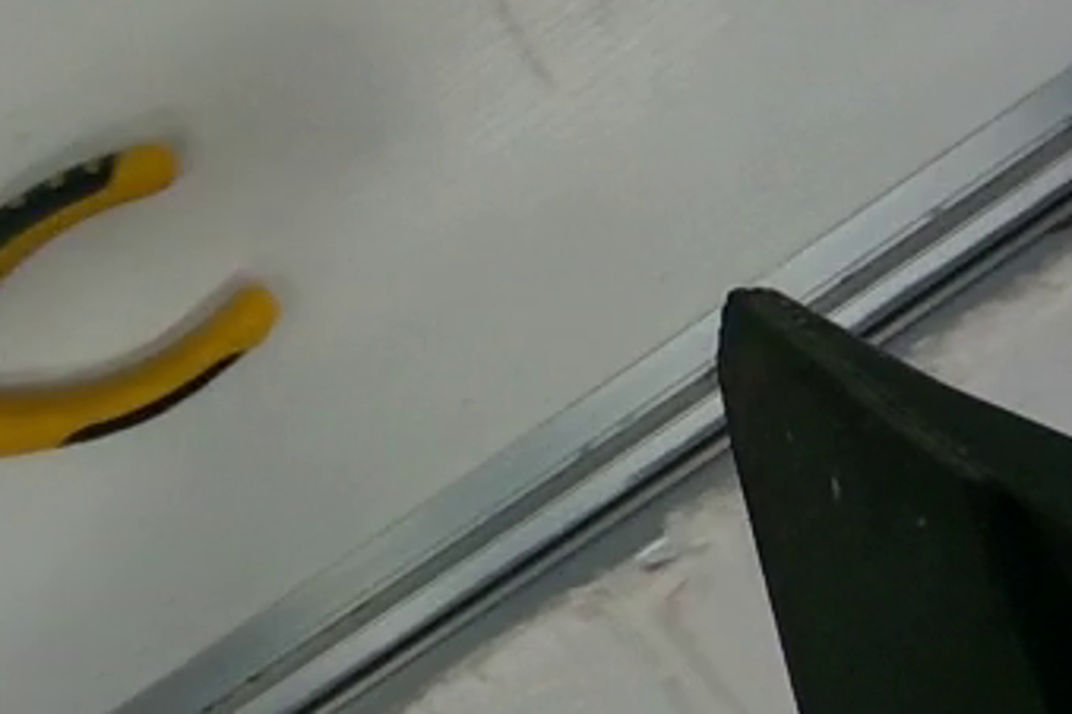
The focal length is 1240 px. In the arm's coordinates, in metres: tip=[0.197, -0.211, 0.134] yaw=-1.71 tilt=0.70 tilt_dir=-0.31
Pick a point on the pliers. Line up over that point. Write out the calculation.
Pliers: pixel (23, 418)
Going straight down, the gripper lands at: (287, 123)
Gap right in the image ≈ -0.064 m
Gap up in the image ≈ -0.065 m
Image right, in the arm's axes = (cos(yaw), sin(yaw)) = (cos(-1.71), sin(-1.71)) = (-0.139, -0.990)
Image up, in the arm's axes = (-sin(yaw), cos(yaw)) = (0.990, -0.139)
Move = gap right × image right + gap up × image up = -0.064 × (-0.139, -0.990) + (-0.065) × (0.990, -0.139) = (-0.055, 0.072) m
Target = tip + move = (0.197, -0.211) + (-0.055, 0.072) = (0.142, -0.139) m
Length of the move = √((-0.055)² + 0.072²) = 0.091 m
Lined up before moving (within 0.02 m)? 0.091 ≥ 0.02, so no
